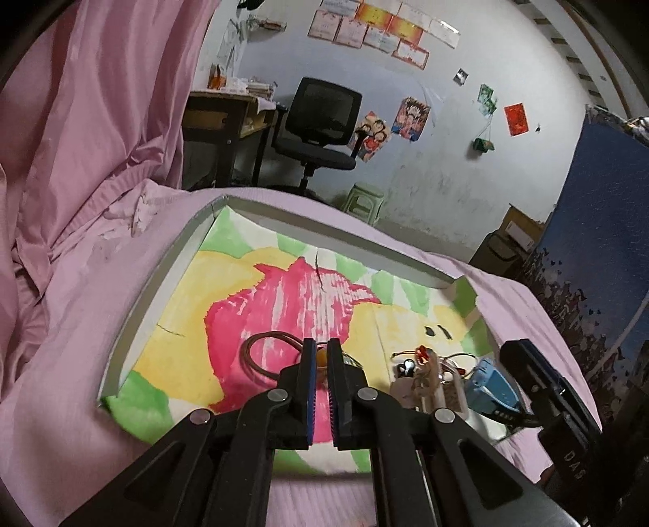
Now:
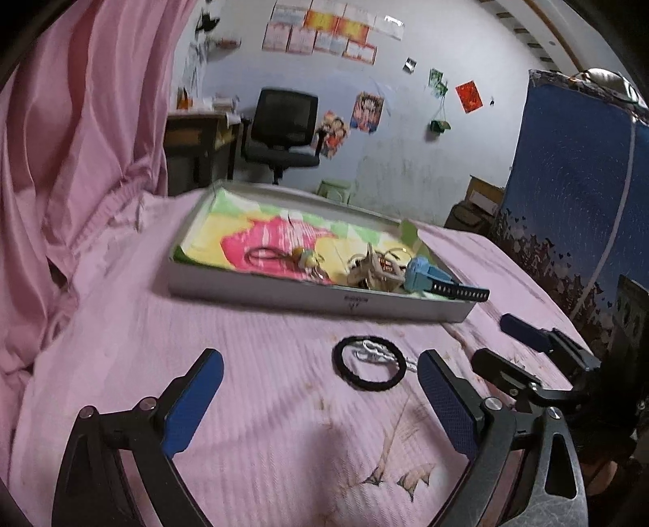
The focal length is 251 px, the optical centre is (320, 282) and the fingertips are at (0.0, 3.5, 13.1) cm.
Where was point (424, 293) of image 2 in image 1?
[483, 418]
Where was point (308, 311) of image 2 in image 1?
[328, 477]
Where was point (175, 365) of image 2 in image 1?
out of view
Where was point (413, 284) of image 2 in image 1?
[472, 403]
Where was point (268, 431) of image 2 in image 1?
out of view
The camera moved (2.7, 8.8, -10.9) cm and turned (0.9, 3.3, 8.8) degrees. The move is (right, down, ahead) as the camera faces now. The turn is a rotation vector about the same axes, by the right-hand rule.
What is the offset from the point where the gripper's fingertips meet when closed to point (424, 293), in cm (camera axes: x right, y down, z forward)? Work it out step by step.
Same point in image 1: (483, 418)
Lens distortion: too large to triangulate
Depth by eye: about 30.4 cm
Right of the camera: about 13.4 cm
Down from the camera: about 1.4 cm
From the fingertips = (right, down, depth) - fingertips = (13.4, 1.4, 30.4) - (0.0, 3.5, 13.1) = (13.4, -2.1, 17.3) cm
Would closing now pinch that exact spot? no
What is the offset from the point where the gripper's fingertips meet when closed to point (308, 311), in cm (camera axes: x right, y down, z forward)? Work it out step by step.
Same point in image 1: (328, 477)
Lens distortion: too large to triangulate
Depth by eye: about 21.9 cm
Right of the camera = (x - centre x) * depth / focal length = (308 - 320) * 21.9 / 251 = -1.0 cm
Down from the camera = (y - centre y) * depth / focal length = (311 - 282) * 21.9 / 251 = 2.5 cm
From the fingertips = (right, down, depth) - fingertips = (-1.0, 2.5, 21.9) - (0.0, 3.5, 13.1) = (-1.0, -1.0, 8.8) cm
Would closing now pinch that exact spot? no
